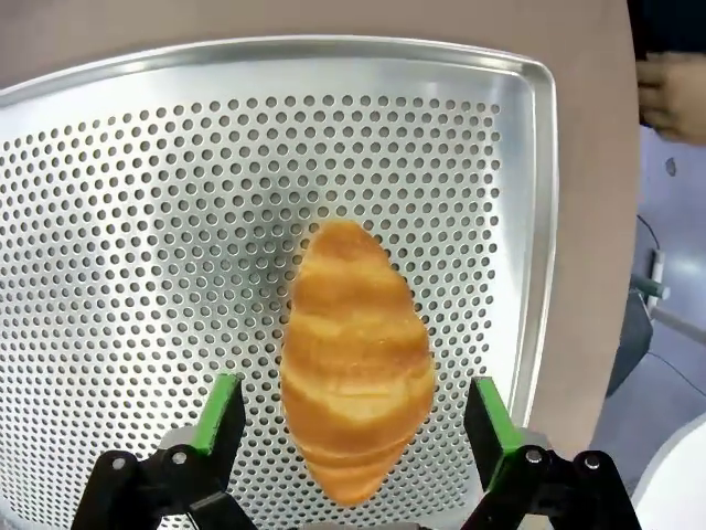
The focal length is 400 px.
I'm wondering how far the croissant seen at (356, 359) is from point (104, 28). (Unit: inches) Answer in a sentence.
The segment joining point (104, 28) and the croissant seen at (356, 359) has a length of 7.3 inches.
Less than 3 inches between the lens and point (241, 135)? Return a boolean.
false
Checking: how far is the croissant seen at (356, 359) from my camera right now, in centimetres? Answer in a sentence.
From where the picture was taken, the croissant seen at (356, 359) is about 14.6 centimetres away.
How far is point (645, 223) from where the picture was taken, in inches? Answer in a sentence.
Relative to the camera, point (645, 223) sits at a depth of 51.3 inches.
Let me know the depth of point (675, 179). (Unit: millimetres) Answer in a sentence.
Looking through the camera, point (675, 179) is about 1281 millimetres away.
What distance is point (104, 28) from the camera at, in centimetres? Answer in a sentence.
In camera coordinates, point (104, 28) has a depth of 13.3 centimetres.
